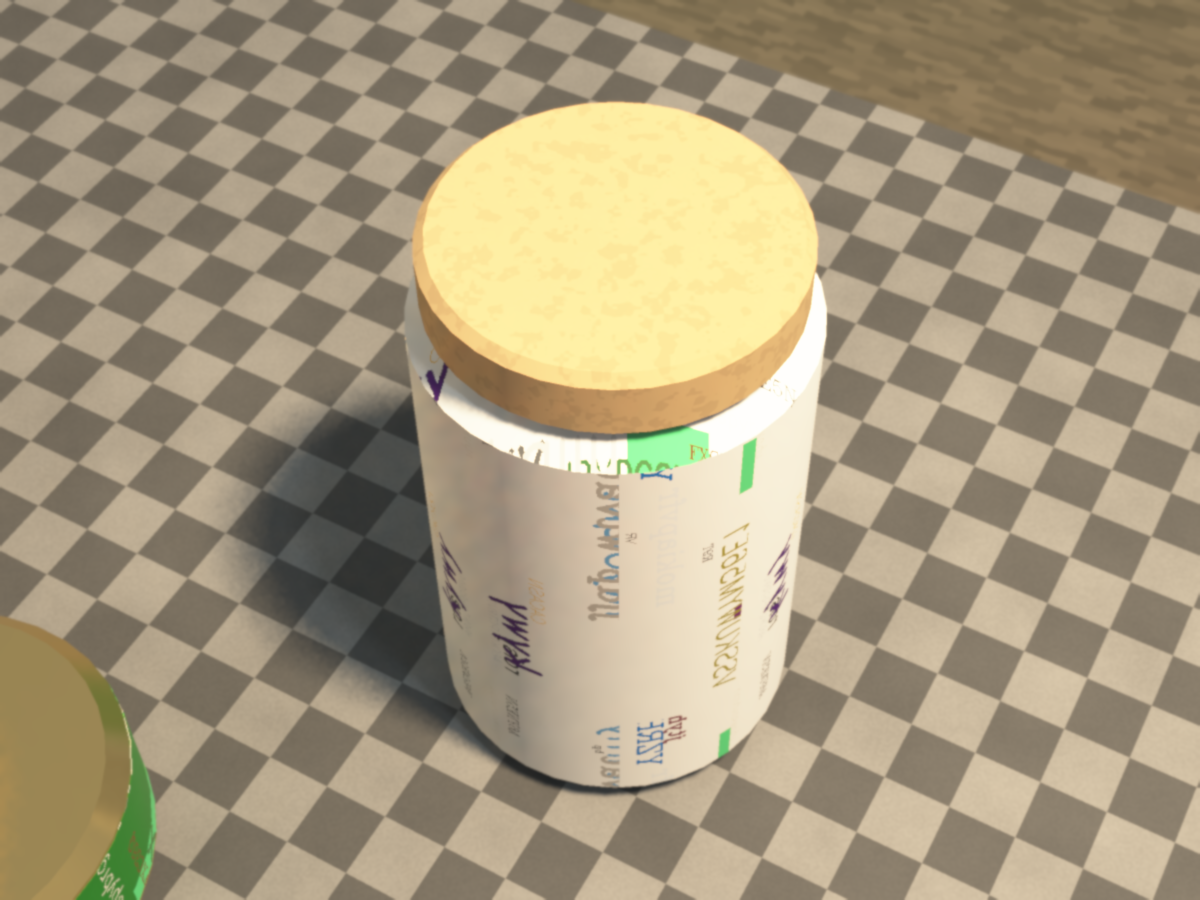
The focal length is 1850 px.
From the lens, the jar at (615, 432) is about 30.5 centimeters away.
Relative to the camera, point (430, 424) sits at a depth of 32.8 centimeters.
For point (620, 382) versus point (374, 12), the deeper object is point (374, 12).
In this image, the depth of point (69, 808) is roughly 35.7 centimeters.
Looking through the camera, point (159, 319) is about 48.6 centimeters away.
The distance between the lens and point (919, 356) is 47.6 centimeters.
